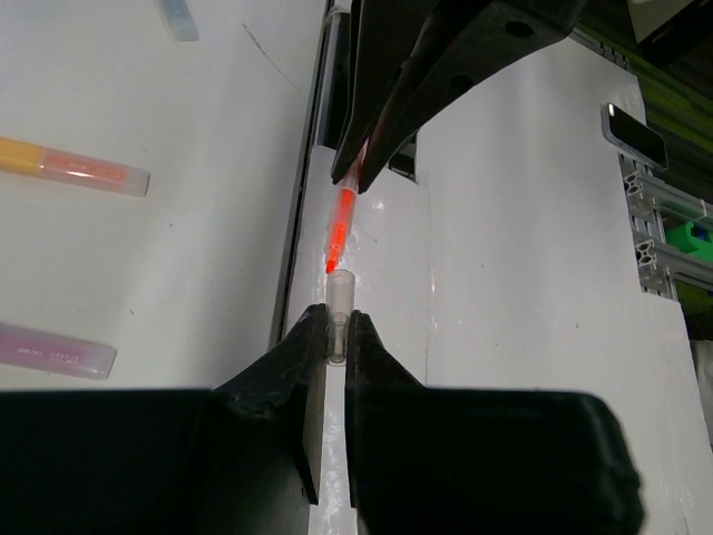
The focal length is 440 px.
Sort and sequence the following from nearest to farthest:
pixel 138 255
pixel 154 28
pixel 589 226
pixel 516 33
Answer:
pixel 516 33, pixel 138 255, pixel 154 28, pixel 589 226

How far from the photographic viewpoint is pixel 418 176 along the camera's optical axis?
0.512 m

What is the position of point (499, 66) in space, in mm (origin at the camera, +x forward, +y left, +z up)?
(128, -42, 60)

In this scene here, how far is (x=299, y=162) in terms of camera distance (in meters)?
0.446

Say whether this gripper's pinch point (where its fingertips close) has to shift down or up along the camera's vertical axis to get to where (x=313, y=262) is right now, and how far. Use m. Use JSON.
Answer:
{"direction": "up", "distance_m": 0.025}

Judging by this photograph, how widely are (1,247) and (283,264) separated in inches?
8.30

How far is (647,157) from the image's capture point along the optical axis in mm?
727

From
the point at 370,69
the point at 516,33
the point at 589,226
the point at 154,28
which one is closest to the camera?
the point at 516,33

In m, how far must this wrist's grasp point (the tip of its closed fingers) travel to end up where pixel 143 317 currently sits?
0.250

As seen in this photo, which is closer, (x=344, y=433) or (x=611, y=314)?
(x=344, y=433)

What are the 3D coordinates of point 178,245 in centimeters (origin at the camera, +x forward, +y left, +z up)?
(36.9, 15.0, 2.2)

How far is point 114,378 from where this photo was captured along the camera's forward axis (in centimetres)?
31.9

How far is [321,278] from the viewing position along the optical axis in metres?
0.410

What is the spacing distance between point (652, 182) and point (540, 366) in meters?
0.410

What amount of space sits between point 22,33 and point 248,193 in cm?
22.8

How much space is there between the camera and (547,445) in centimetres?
3.1

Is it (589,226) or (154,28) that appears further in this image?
(589,226)

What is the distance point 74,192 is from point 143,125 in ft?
0.284

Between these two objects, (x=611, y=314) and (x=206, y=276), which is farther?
(x=611, y=314)

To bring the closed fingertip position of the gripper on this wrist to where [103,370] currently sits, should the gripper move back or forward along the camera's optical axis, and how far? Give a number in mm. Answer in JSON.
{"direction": "forward", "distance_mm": 166}

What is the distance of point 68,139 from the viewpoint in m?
0.358

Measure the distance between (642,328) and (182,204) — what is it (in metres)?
0.605

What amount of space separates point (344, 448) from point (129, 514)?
2.4 centimetres

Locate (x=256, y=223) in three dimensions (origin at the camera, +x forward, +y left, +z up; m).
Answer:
(0.405, 0.092, 0.044)

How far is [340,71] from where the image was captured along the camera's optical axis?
49.2 cm

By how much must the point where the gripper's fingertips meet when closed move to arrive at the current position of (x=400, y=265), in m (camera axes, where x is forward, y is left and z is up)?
(0.308, -0.052, 0.023)

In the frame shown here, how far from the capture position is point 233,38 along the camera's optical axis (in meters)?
0.461
